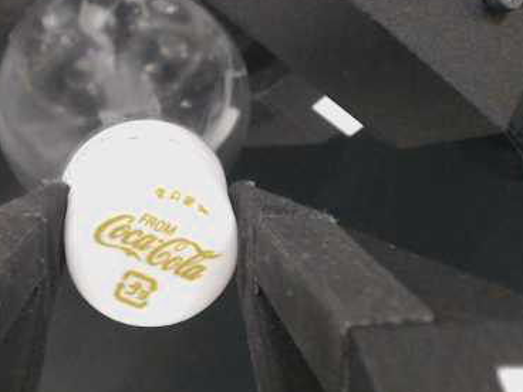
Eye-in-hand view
How wide is the cap from the gripper's point of view, in cm? Digits only. -> 2.8
how far away is the cap from the camera in this shot
(in cm) Digits only. -> 14.9
